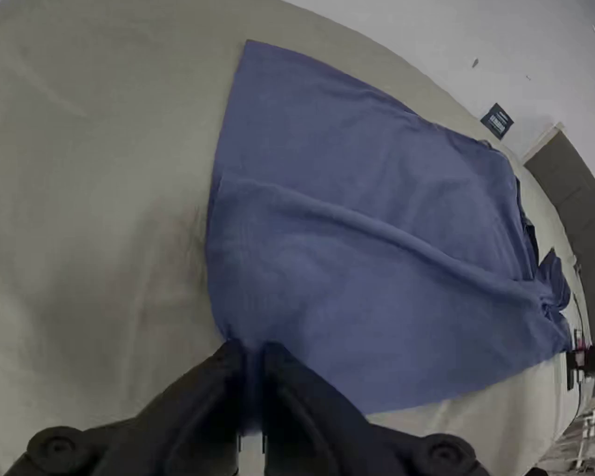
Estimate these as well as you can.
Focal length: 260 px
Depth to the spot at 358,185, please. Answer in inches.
9 inches

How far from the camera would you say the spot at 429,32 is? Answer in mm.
714 millimeters

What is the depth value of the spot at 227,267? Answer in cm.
14 centimeters

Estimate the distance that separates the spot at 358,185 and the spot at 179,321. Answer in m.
0.17 meters

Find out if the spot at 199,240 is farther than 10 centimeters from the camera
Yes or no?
Yes

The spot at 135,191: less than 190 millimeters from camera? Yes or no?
Yes

